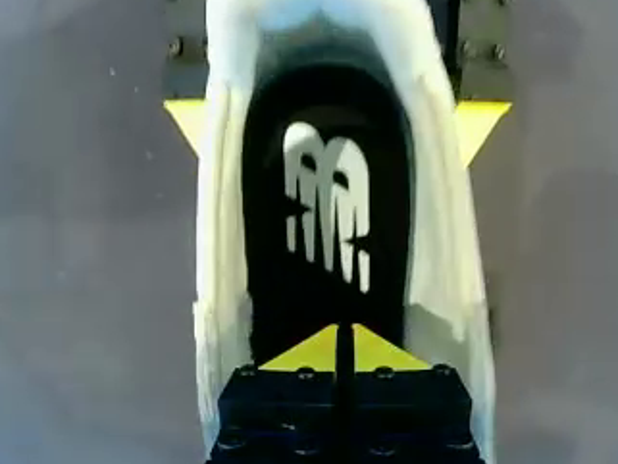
is pixel [330, 4] more distant from the lens than pixel [332, 222]
=> no
From the camera, how far is pixel [153, 351]?
=> 20.2 centimeters
What's the depth to pixel [588, 212]?
=> 16.8 centimeters
I'd like to know the distance between pixel [153, 351] and pixel [124, 14].
=> 18.3 centimeters
How far into the scene is pixel [187, 255], counting from the camera?
=> 19.3 centimeters
distance from camera to pixel [124, 14]?
=> 18.3 centimeters
how far away is pixel [588, 212] from pixel [174, 278]
=> 21.0 centimeters
Tell me the distance between pixel [332, 222] and pixel [330, 4].
=> 7.7 centimeters
